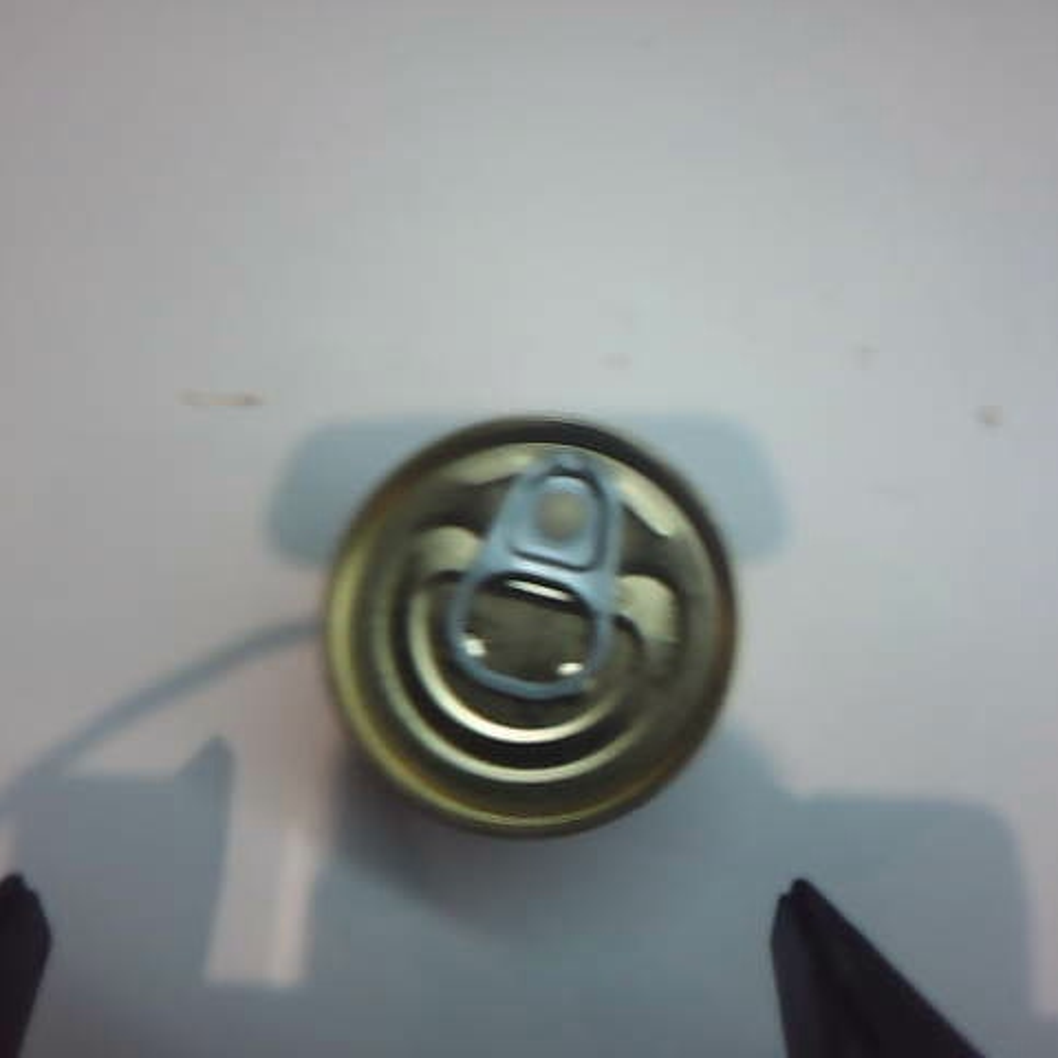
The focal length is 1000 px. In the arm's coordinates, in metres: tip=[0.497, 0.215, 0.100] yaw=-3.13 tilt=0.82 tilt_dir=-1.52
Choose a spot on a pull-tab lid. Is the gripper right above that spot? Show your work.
Pull-tab lid: pixel (532, 629)
Going straight down, the gripper lands at: (470, 870)
Gap right in the picture ≈ 0.010 m
Gap up in the picture ≈ 0.033 m
Picture right, in the arm's axes = (cos(yaw), sin(yaw)) = (cos(-3.13), sin(-3.13)) = (-1.000, -0.012)
Picture up, in the arm's axes = (-sin(yaw), cos(yaw)) = (0.012, -1.000)
Move = gap right * picture right + gap up * picture up = 0.010 * (-1.000, -0.012) + 0.033 * (0.012, -1.000) = (-0.010, -0.033) m
Goal = tip + move = (0.497, 0.215) + (-0.010, -0.033) = (0.487, 0.182) m
Length of the move = sqrt((-0.010)^2 + (-0.033)^2) = 0.034 m
Lined up (within 0.02 m)? 0.034 >= 0.02, so no
